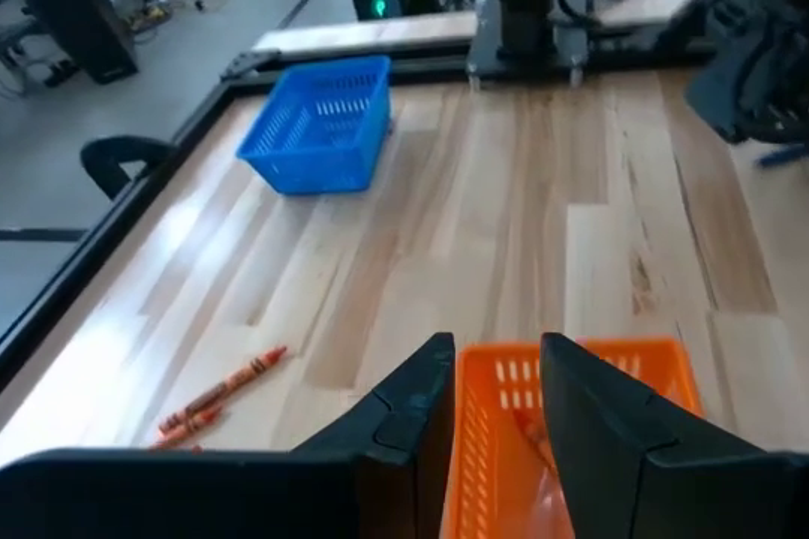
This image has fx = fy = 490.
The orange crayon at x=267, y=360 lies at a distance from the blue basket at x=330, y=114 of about 0.305 metres.
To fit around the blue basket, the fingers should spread 0.123 metres.
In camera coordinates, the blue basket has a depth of 0.528 metres.
